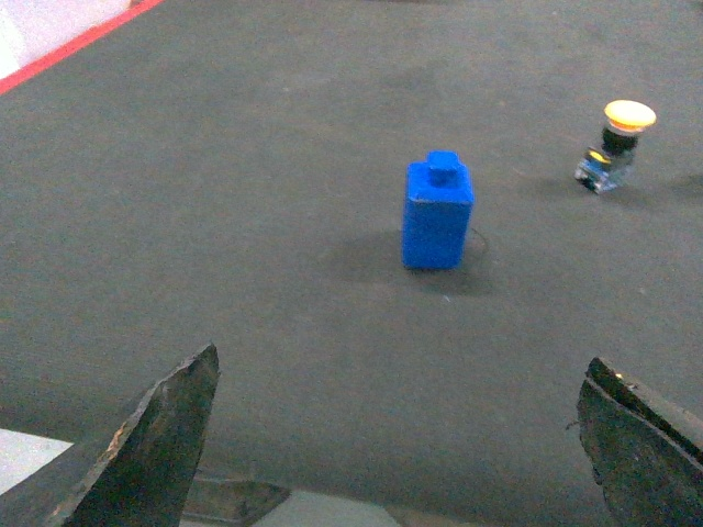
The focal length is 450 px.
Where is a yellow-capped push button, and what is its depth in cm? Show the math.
Position in the image: (628, 115)
Endpoints: (606, 108), (651, 124)
Size in the image = √((651 − 606)² + (124 − 108)²) = 48 px
Actual size ≈ 3.9 cm
Distance from the camera = focal length × actual size / size in the image = 450 × 3.9 / 48 = 36.6 cm
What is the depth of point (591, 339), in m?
0.318
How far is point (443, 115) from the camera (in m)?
0.551
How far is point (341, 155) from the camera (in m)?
0.489
